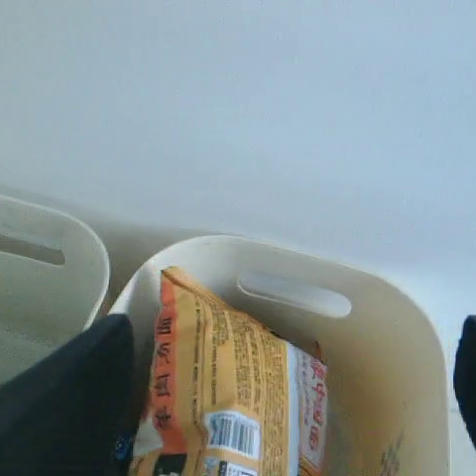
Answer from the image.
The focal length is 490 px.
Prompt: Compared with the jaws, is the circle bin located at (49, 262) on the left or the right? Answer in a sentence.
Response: With respect to the fingers, the circle bin located at (49, 262) is located on the left.

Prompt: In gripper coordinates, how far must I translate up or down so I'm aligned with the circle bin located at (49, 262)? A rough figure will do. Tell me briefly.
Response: The gripper should go 7 cm down.

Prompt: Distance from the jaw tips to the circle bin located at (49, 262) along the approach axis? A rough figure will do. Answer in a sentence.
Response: The remaining forward travel before the fingers are even with the circle bin located at (49, 262) is 19 cm.

